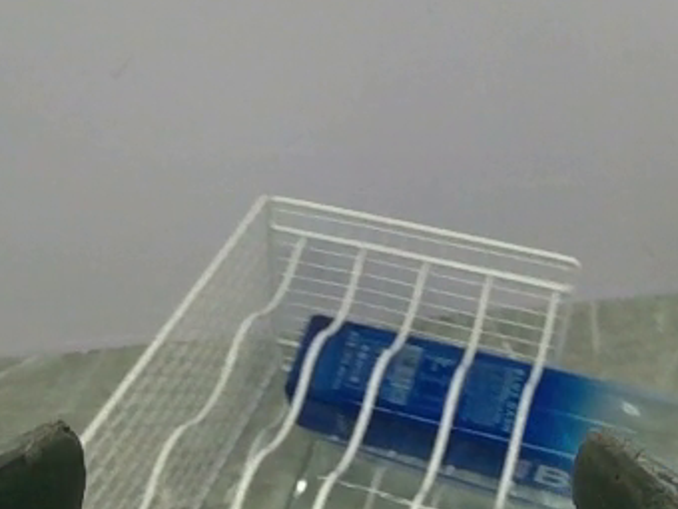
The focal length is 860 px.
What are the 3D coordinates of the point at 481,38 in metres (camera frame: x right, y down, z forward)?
(0.093, -0.139, 0.574)

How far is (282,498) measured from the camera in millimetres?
538

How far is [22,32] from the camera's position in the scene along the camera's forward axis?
53.5cm

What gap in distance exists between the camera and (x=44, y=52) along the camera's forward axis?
1.779ft

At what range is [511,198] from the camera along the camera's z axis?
2.110 ft

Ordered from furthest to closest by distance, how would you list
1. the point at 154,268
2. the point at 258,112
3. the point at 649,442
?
the point at 154,268 > the point at 258,112 > the point at 649,442

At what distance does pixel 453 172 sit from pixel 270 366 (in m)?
0.192

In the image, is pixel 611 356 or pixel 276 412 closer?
pixel 276 412

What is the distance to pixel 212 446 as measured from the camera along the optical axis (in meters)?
0.549

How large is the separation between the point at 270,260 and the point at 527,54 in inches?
8.60

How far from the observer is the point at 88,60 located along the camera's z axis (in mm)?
548

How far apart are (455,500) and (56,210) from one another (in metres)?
0.332

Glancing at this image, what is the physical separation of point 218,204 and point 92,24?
0.143 meters

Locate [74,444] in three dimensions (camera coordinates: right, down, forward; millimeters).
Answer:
(-44, 32, 143)

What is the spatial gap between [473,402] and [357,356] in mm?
77

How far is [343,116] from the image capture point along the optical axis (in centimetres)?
59.1

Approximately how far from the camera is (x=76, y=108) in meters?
0.564

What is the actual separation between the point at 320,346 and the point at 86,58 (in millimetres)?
230

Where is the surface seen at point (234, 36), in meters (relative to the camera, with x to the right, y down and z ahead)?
(-0.065, -0.133, 0.552)

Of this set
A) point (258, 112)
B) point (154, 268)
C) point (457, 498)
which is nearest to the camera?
point (457, 498)

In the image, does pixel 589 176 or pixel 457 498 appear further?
pixel 589 176

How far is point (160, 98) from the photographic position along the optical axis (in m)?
0.568
